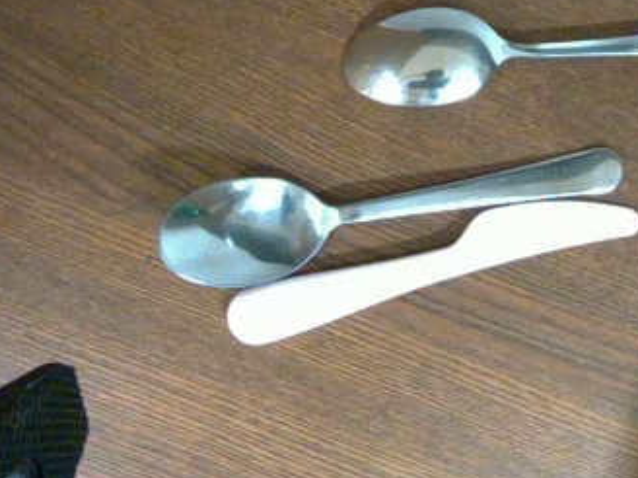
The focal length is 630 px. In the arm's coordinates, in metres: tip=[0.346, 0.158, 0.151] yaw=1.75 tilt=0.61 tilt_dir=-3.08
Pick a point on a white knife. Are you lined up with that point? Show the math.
White knife: at (283, 307)
Where the gripper would land if lowered straight down: (352, 316)
Error right in the image ≈ -0.028 m
Error up in the image ≈ 0.003 m
Image right, in the arm's axes = (cos(yaw), sin(yaw)) = (cos(1.75), sin(1.75)) = (-0.178, 0.984)
Image up, in the arm's axes = (-sin(yaw), cos(yaw)) = (-0.984, -0.178)
Move = error right × image right + error up × image up = -0.028 × (-0.178, 0.984) + 0.003 × (-0.984, -0.178) = (0.002, -0.028) m
New position = tip + move = (0.346, 0.158) + (0.002, -0.028) = (0.348, 0.130) m
Distance to move = √(0.002² + (-0.028)²) = 0.028 m
Lined up (within 0.02 m)? 0.028 ≥ 0.02, so no
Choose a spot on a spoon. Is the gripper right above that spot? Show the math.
Spoon: at (421, 61)
Where the gripper would land if lowered straight down: (352, 316)
Error right in the image ≈ 0.027 m
Error up in the image ≈ 0.105 m
Image right, in the arm's axes = (cos(yaw), sin(yaw)) = (cos(1.75), sin(1.75)) = (-0.178, 0.984)
Image up, in the arm's axes = (-sin(yaw), cos(yaw)) = (-0.984, -0.178)
Move = error right × image right + error up × image up = 0.027 × (-0.178, 0.984) + 0.105 × (-0.984, -0.178) = (-0.108, 0.008) m
New position = tip + move = (0.346, 0.158) + (-0.108, 0.008) = (0.238, 0.166) m
Distance to move = √((-0.108)² + 0.008²) = 0.108 m
Lined up (within 0.02 m)? 0.108 ≥ 0.02, so no
